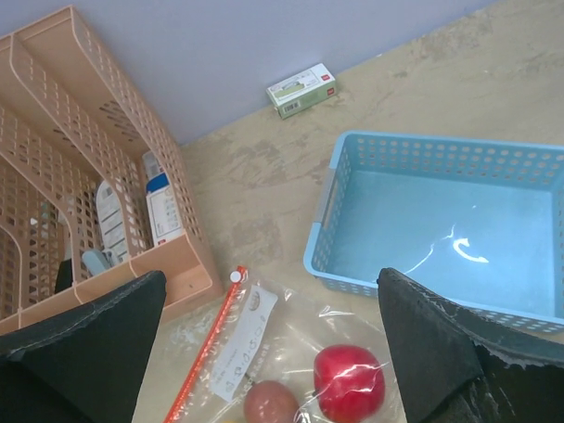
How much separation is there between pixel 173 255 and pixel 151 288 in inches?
14.86

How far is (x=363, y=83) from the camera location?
647mm

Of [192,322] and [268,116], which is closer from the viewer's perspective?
[192,322]

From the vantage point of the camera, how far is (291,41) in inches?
23.83

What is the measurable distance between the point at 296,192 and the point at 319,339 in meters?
0.227

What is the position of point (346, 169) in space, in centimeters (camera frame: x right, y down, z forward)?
(9.3, -6.0, 51.7)

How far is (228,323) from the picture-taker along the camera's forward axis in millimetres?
490

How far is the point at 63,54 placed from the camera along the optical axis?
1.615 feet

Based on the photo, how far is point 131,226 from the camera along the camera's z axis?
0.522m

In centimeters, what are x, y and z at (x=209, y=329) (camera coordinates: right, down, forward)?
(-9.9, 16.2, 49.2)

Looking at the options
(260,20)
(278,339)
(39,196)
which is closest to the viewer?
(278,339)

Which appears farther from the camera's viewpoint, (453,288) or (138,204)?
(138,204)

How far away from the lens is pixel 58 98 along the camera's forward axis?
1.622ft

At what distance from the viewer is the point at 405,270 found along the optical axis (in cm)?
46.3

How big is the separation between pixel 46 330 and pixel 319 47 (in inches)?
25.25

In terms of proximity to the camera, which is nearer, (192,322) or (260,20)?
(192,322)

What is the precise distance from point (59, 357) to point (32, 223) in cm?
61.6

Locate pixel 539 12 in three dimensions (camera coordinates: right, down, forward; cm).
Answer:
(45.7, -35.3, 62.7)

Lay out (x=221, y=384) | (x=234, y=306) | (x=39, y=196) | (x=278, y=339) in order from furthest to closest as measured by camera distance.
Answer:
(x=39, y=196), (x=234, y=306), (x=278, y=339), (x=221, y=384)

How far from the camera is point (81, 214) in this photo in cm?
57.0

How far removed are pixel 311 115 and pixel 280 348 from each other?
15.54 inches

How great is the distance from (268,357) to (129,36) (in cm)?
47.9

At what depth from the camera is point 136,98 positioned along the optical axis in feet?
1.797
